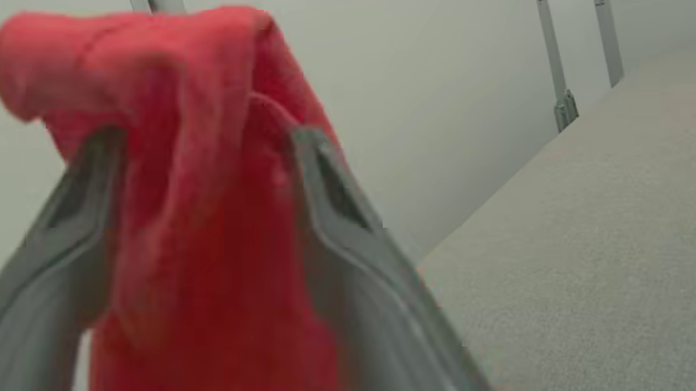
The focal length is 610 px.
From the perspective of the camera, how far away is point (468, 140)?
1310mm

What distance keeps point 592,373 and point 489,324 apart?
0.095m

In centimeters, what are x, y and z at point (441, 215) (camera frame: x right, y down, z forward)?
(17.7, 3.5, 124.8)

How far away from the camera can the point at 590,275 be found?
597 mm

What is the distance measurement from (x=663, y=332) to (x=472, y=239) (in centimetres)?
24.4

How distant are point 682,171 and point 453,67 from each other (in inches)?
23.35

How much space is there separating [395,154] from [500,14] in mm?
503

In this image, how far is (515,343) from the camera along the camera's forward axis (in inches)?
21.83

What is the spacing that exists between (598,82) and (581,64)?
2.09 inches

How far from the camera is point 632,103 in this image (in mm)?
970

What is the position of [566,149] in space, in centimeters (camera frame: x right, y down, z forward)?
(28.9, -6.7, 87.9)

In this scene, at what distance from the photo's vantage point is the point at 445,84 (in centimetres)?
123.3

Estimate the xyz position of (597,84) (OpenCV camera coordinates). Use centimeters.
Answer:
(56.3, -25.9, 148.4)

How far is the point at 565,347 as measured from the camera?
1.748ft

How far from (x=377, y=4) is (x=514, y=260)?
1.867 feet

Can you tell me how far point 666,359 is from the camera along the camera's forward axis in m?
0.494

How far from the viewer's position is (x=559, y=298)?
58.1cm

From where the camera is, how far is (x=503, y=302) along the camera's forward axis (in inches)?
23.64
